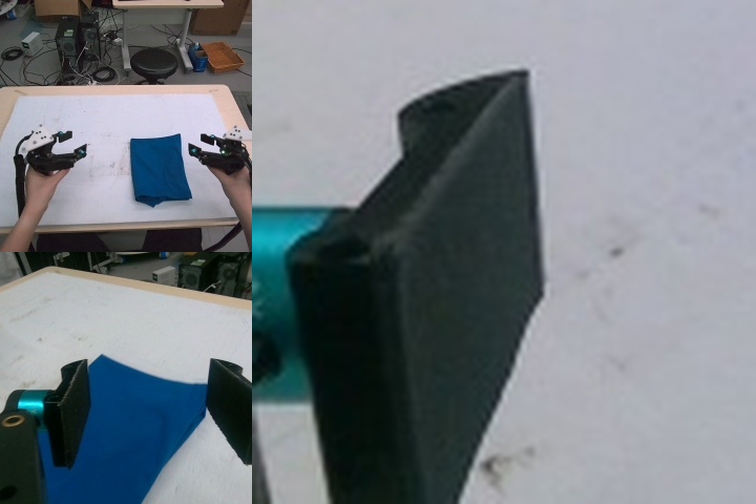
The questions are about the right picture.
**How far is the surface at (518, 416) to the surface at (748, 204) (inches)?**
3.9in

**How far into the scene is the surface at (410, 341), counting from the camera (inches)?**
3.1in

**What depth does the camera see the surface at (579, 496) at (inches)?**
9.5in

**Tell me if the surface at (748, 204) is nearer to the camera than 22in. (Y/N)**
Y

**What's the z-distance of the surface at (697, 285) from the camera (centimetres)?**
28.3cm

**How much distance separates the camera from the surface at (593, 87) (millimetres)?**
357mm

